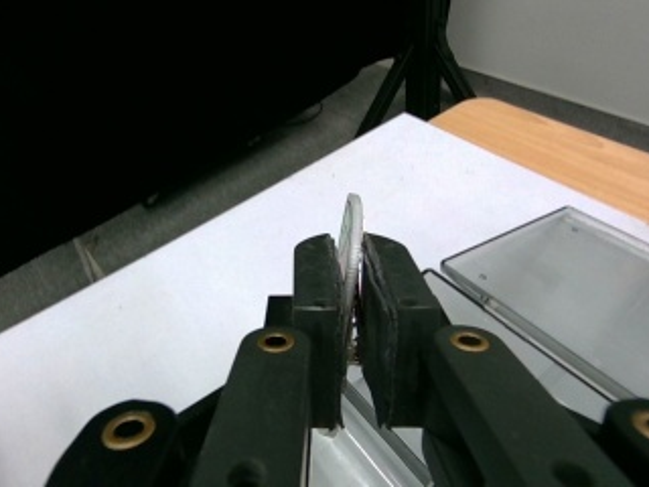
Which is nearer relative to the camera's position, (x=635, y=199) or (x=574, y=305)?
(x=574, y=305)

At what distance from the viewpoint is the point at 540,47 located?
144.6 centimetres

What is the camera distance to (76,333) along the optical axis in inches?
10.51

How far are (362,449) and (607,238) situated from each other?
0.183 meters

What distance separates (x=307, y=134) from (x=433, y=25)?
1.984ft

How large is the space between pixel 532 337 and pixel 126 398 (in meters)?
0.200

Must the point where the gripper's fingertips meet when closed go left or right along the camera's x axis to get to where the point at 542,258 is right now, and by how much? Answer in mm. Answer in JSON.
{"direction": "right", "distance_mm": 116}

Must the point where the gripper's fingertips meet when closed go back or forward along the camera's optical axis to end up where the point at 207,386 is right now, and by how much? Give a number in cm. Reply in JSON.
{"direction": "forward", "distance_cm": 11.7}

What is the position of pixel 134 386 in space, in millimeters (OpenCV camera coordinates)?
(-103, 78, 235)

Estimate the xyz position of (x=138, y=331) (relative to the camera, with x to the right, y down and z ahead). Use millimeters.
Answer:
(-112, 53, 262)

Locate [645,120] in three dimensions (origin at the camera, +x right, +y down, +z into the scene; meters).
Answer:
(0.936, -0.358, 1.308)

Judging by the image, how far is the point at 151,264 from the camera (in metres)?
0.301

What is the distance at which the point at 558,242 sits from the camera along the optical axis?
25.8 cm

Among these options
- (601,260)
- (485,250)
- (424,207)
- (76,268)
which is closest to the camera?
(485,250)

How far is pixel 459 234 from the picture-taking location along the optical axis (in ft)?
0.923

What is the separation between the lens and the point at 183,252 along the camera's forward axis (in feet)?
1.004

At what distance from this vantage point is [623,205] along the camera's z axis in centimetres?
30.5

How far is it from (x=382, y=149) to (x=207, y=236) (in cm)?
15.5

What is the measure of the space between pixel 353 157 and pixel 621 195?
7.56 inches

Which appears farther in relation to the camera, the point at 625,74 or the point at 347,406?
the point at 625,74

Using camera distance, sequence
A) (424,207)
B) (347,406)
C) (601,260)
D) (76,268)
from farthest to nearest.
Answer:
(76,268) > (424,207) > (601,260) > (347,406)

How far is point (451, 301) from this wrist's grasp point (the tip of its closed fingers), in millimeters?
107

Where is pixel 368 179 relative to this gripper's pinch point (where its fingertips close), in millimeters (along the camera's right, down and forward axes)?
(28, -55, 222)

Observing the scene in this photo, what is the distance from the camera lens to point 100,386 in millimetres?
238

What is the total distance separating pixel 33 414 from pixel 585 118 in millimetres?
1612

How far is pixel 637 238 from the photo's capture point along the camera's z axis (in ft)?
0.828
